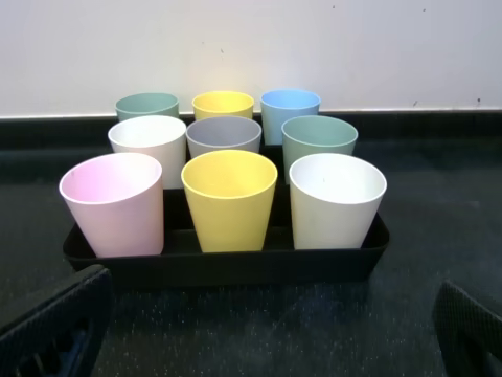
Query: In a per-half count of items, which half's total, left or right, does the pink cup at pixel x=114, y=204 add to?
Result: left
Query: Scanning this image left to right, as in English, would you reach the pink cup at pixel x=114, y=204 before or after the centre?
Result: before
